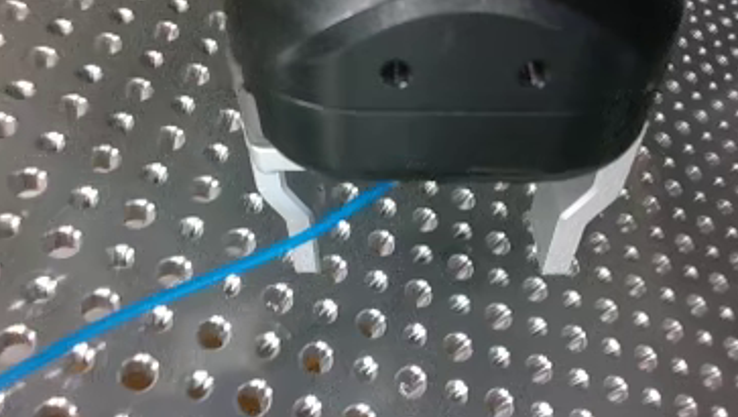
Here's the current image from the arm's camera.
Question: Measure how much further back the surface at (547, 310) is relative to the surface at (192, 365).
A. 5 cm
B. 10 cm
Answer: A

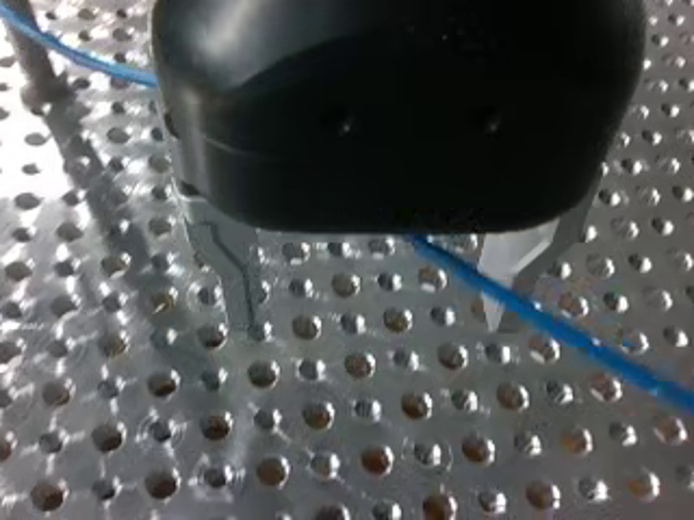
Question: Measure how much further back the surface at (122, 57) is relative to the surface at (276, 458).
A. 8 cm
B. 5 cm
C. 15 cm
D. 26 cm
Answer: A

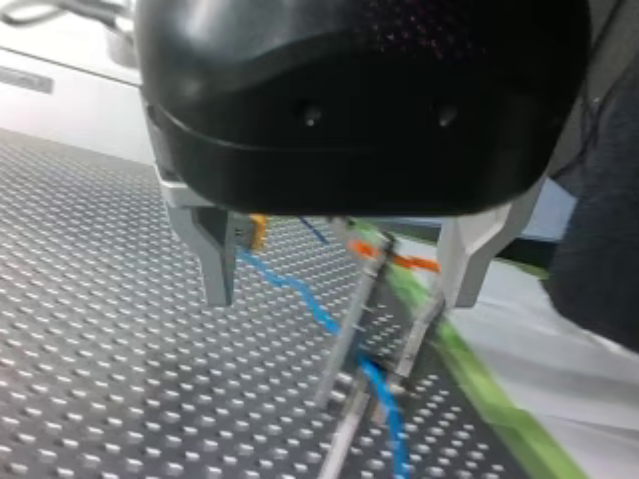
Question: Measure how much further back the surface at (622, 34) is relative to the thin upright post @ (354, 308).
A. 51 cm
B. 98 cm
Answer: B

